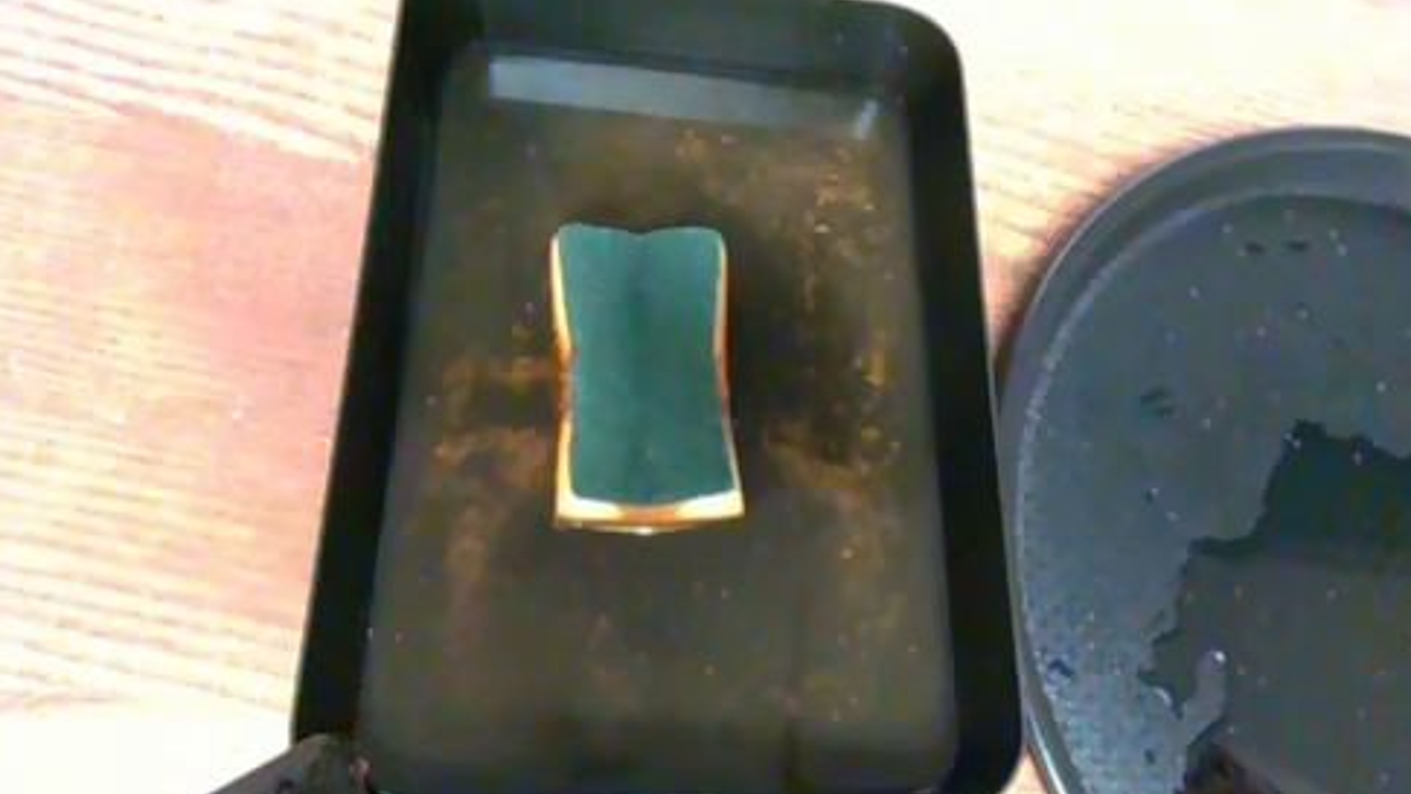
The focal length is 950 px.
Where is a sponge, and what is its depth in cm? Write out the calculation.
Pixel: (638, 370)
Edges: (645, 233), (649, 532)
Size in the image = √((649 - 645)² + (532 - 233)²) = 299 px
Real size ≈ 9.3 cm
Distance = focal length × real size / size in the image = 950 × 9.3 / 299 = 29.5 cm
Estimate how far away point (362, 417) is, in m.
0.26
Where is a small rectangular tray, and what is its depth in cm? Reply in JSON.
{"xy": [408, 513], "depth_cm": 27.9}
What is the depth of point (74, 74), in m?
0.31
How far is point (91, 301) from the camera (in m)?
0.28
